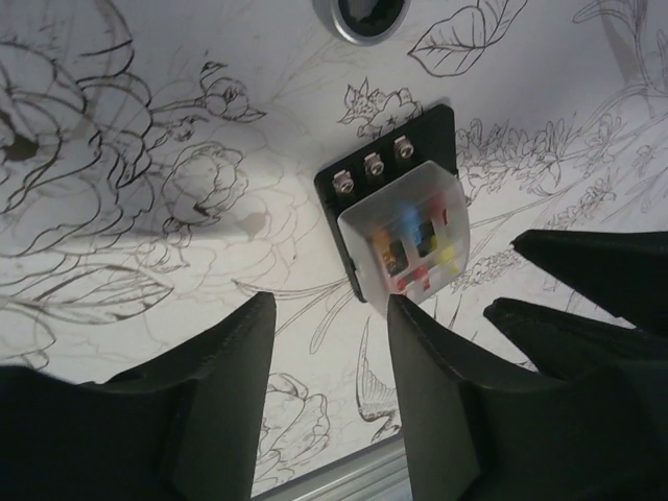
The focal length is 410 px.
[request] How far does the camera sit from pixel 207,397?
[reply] 2.8 inches.
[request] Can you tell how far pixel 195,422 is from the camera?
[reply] 2.6 inches.
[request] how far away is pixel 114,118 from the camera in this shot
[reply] 4.7 inches.
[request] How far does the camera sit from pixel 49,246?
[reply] 5.1 inches.
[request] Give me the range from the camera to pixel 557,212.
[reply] 11.3 inches.
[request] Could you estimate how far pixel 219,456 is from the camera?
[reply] 3.1 inches.
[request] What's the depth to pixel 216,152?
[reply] 5.6 inches.
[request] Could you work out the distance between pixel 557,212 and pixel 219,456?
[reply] 11.2 inches.
